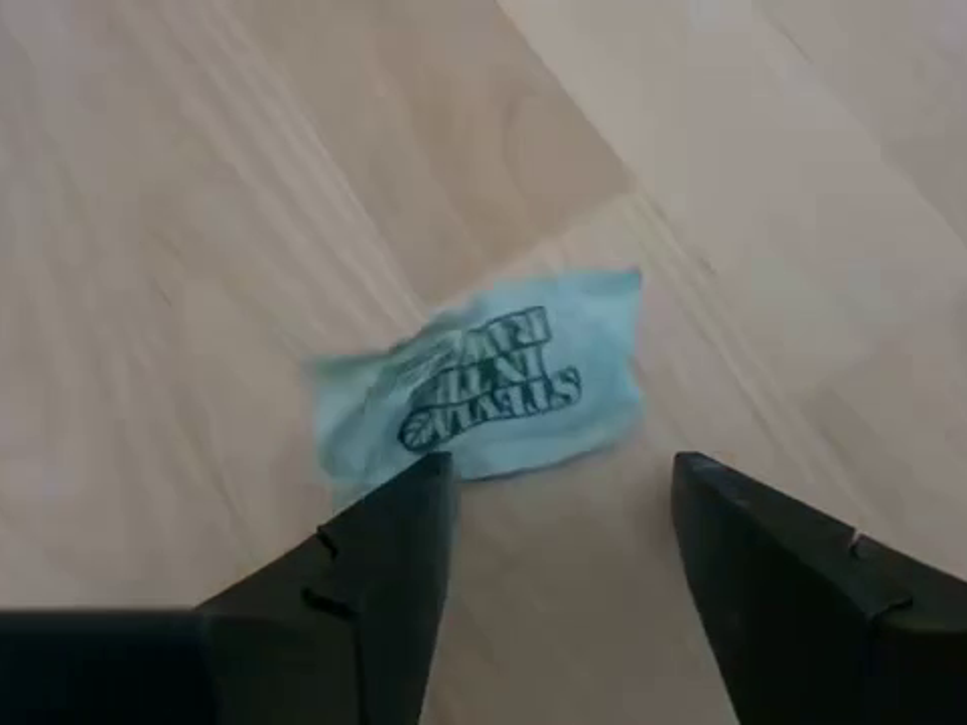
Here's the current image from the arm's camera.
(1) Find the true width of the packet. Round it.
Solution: 3 cm.
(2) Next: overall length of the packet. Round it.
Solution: 6 cm.
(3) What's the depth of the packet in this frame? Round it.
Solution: 12 cm.
